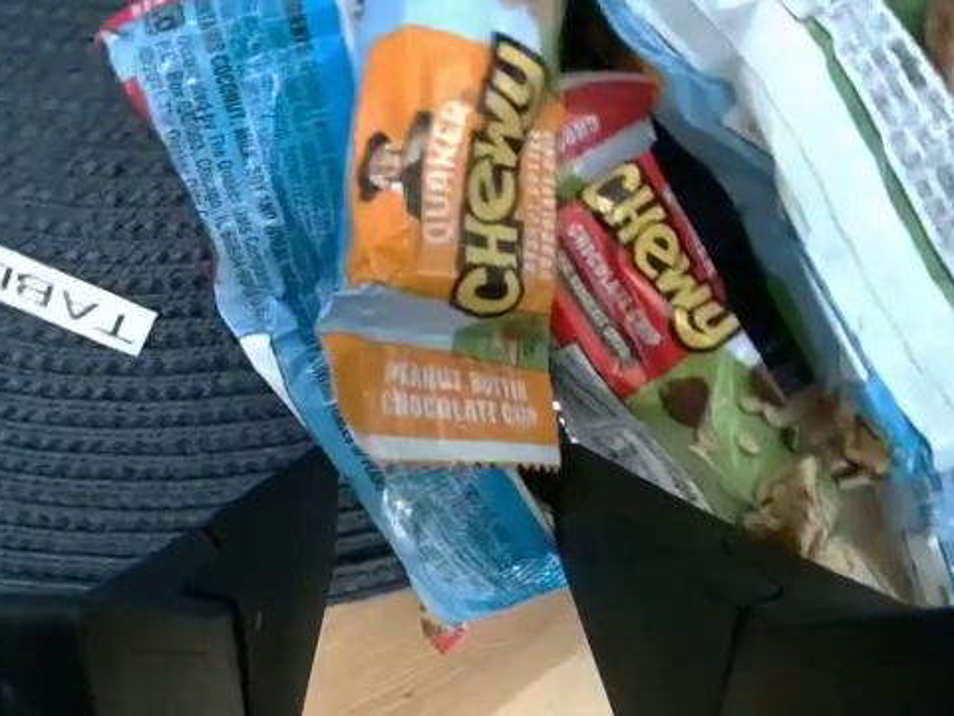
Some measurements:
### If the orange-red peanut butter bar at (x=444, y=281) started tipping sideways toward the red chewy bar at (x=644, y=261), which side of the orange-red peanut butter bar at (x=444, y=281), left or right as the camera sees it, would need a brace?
Right.

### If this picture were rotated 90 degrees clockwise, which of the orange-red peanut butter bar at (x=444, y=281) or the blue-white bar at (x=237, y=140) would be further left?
The orange-red peanut butter bar.

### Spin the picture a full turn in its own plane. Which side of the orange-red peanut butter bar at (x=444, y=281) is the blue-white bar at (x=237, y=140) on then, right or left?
Left.

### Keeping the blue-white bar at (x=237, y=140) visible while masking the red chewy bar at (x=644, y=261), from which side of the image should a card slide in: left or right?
Right.

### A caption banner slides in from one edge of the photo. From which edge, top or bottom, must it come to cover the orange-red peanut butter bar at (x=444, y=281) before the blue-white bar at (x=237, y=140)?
Bottom.

